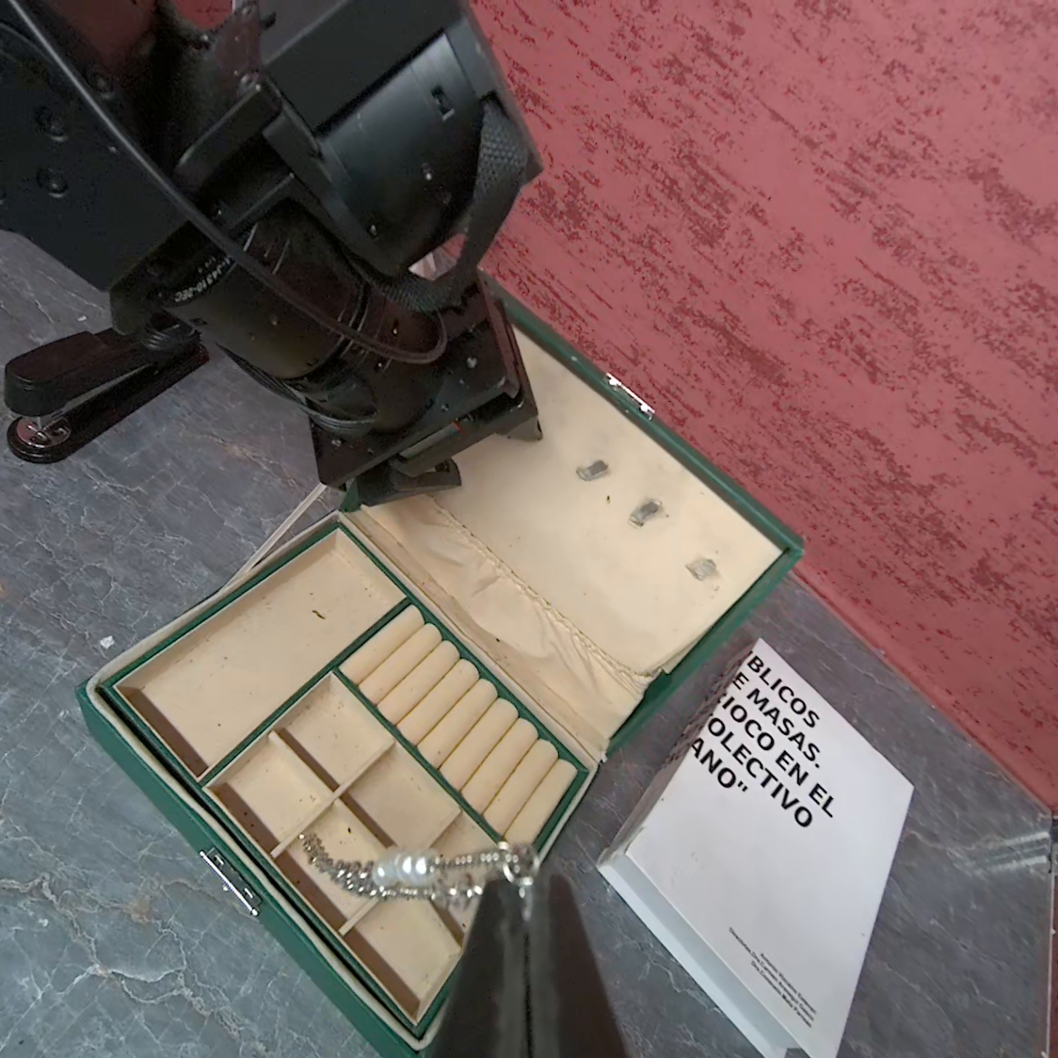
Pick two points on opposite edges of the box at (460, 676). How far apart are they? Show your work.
Physical size ≈ 30.3 cm
Endpoints: (231, 893), (696, 454)
Size in the image = √((696 - 231)² + (893 - 454)²) = 639 px
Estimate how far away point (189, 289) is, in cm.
19.1
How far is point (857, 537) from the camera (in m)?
0.628
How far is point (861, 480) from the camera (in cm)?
60.0
